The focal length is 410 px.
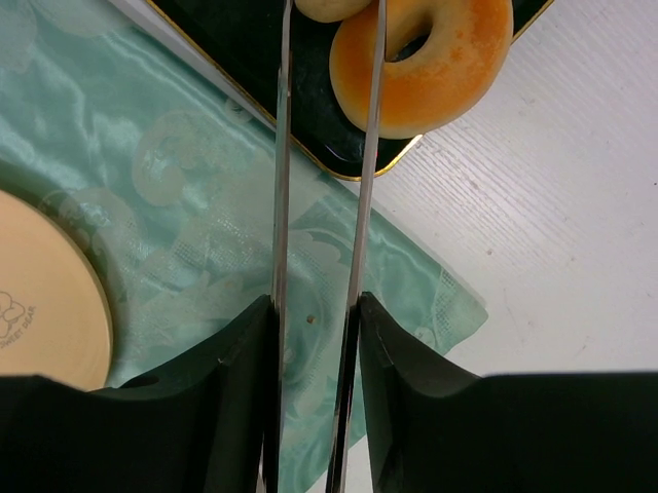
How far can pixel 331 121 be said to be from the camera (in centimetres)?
24.7

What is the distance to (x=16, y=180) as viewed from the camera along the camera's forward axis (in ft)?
0.877

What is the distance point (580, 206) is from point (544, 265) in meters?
0.043

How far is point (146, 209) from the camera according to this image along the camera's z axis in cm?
26.8

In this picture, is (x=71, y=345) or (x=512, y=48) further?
(x=71, y=345)

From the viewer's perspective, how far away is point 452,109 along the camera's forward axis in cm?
20.0

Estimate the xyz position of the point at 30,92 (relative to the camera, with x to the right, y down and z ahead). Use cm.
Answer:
(-19.0, -9.9, 25.3)

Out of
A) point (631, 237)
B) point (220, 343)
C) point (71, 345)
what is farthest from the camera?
point (71, 345)

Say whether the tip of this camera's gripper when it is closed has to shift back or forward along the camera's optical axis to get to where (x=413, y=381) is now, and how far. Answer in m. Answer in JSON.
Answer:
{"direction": "back", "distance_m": 0.079}

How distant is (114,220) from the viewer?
0.271 m

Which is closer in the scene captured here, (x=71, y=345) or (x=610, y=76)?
(x=610, y=76)

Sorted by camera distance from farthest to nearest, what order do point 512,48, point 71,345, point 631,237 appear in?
point 71,345 → point 631,237 → point 512,48

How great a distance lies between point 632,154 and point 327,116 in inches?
7.47

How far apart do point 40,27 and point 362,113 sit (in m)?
0.204

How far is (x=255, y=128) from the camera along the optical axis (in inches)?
9.73

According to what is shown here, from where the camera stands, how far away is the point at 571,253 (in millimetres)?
264

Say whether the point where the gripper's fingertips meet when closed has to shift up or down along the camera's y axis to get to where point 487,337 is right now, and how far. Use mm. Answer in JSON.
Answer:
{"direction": "down", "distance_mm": 42}

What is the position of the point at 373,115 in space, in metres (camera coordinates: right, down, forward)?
(0.022, -0.068, 0.207)

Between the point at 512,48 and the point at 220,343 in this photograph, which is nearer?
the point at 220,343

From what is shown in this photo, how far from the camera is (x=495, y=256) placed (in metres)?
0.267

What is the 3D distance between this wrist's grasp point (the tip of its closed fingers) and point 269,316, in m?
0.032

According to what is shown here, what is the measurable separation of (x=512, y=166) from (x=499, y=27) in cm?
9.0

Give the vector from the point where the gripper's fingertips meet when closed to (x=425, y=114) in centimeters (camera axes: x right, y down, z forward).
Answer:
(5.2, -8.6, 5.1)

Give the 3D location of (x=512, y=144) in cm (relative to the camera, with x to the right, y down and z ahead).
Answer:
(11.2, -6.5, 25.0)

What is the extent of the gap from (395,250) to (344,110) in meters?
0.094

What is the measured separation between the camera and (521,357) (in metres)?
0.283

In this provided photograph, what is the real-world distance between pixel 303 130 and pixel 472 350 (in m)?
0.188
